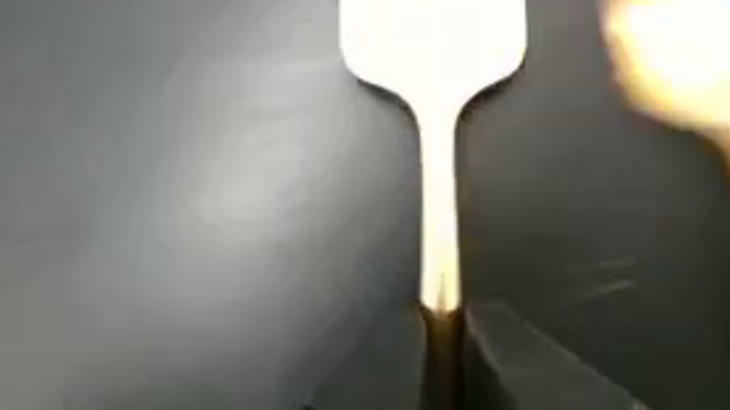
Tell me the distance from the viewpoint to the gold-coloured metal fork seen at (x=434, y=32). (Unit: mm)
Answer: about 116 mm
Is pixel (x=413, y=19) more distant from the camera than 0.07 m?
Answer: yep
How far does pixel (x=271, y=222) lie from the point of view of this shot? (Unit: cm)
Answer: about 11.8 cm
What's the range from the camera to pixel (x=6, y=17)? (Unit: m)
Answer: about 0.122 m
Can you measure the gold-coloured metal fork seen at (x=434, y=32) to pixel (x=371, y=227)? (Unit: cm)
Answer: about 2.8 cm
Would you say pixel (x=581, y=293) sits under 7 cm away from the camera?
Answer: nope
